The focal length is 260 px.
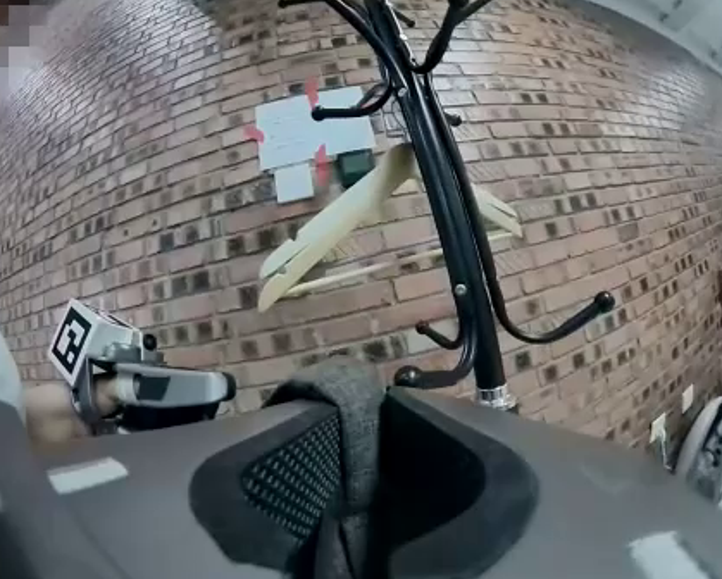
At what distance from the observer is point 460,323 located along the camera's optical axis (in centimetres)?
25.3

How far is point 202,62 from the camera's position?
611mm

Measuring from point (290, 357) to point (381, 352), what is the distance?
0.206 meters

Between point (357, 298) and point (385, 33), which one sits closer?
point (385, 33)

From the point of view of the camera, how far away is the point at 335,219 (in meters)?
0.294

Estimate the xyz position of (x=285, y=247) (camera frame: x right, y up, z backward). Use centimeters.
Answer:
(-8.7, 4.8, -28.9)

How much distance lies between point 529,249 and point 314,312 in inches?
21.76

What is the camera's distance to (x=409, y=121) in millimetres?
265

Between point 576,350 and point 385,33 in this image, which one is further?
point 576,350

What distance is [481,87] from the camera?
598mm

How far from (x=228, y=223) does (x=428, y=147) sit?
52.0 centimetres

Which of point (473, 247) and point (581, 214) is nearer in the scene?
point (473, 247)

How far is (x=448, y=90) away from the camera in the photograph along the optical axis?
59.8 cm

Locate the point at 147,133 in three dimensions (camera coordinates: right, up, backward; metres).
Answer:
(-0.680, 0.470, -0.602)

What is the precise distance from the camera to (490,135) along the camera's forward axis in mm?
591

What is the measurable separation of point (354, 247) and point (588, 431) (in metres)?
0.857

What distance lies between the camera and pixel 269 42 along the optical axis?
2.005ft

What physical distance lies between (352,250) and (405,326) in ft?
0.686

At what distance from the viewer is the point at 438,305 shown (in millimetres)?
577

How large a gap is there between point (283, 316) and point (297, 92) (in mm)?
608

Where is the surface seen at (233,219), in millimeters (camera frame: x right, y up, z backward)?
(-313, 166, -589)
